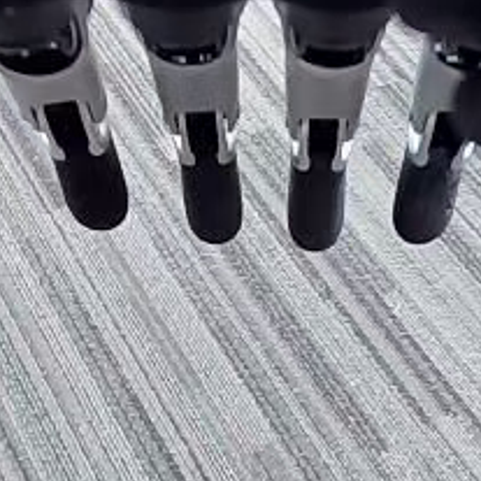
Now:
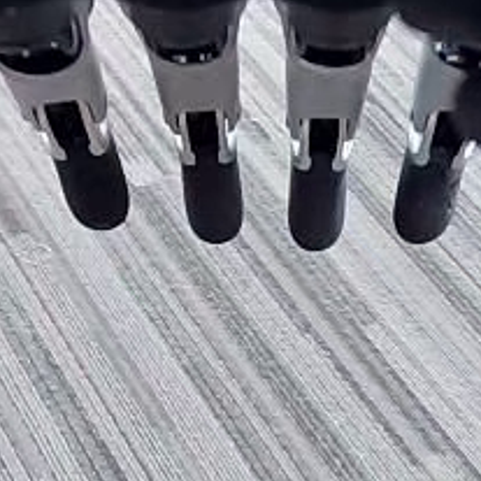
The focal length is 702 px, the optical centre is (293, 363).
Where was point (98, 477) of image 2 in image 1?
[131, 427]
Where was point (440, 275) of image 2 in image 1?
[460, 245]
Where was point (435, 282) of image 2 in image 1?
[455, 252]
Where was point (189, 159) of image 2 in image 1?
on the gripper
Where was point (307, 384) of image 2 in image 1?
[327, 347]
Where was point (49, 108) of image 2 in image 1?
on the gripper
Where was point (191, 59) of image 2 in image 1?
on the gripper
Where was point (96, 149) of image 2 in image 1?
on the gripper
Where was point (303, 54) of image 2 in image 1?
on the gripper
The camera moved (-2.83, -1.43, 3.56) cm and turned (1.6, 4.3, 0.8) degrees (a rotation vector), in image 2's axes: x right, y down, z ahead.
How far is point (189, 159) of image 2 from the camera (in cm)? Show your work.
Match in image 1: it moves with the camera, so can't triangulate
Depth: about 16.0 cm
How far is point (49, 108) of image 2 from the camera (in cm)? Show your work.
Match in image 1: it moves with the camera, so can't triangulate
Depth: about 13.1 cm
